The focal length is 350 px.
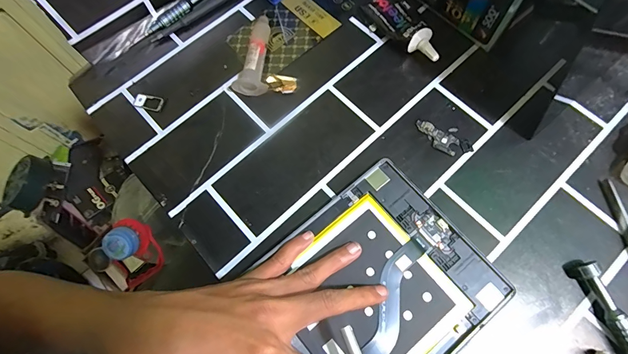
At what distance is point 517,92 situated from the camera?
33.7cm

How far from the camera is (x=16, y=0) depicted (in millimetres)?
740

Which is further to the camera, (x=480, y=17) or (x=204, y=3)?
(x=204, y=3)

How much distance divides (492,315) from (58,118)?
1.17m

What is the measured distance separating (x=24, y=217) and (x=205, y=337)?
3.470 ft

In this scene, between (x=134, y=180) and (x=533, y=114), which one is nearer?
(x=533, y=114)

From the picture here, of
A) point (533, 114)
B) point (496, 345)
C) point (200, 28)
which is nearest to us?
point (496, 345)

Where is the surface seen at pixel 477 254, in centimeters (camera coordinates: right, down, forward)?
(13.2, 6.2, 28.4)

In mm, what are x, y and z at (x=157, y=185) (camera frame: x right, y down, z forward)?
(-141, 8, 316)

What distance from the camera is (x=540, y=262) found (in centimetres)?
28.4

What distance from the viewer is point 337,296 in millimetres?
249

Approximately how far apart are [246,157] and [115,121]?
0.472ft

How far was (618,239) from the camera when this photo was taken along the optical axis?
28.6 cm

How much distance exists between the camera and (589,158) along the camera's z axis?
1.018 ft

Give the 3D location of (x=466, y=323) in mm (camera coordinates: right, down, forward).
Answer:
(116, 112, 267)

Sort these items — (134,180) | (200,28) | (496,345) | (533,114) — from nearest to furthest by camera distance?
(496,345)
(533,114)
(200,28)
(134,180)

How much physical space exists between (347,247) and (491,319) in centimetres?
12.0

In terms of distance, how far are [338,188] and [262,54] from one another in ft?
0.50

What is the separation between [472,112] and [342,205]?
0.506 feet

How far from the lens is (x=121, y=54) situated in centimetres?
36.0

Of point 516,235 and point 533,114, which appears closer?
point 516,235

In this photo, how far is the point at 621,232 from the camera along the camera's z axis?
0.944ft

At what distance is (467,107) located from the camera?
334mm
